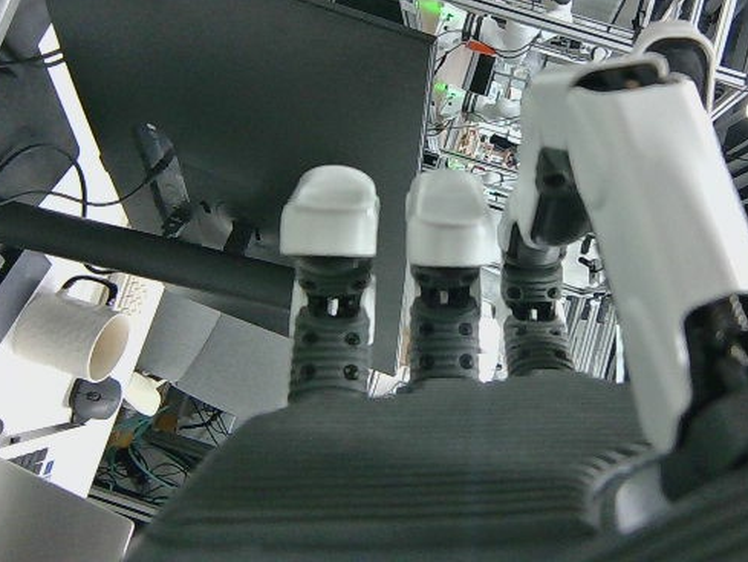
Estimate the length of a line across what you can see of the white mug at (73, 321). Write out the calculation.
Actual size ~ 12.4 cm
Endpoints: (28, 304), (125, 342)
Size in pixels = sqrt((125 - 28)**2 + (342 - 304)**2) = 104 px
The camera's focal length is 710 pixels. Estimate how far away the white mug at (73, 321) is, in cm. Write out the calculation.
Depth = focal length * actual size / size in pixels = 710 * 12.4 / 104 = 84.7 cm
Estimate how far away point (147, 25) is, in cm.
53.4
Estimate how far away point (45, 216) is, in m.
0.633
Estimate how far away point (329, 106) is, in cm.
53.8
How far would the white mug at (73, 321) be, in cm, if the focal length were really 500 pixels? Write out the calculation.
Depth = focal length * actual size / size in pixels = 500 * 12.4 / 104 = 59.6 cm
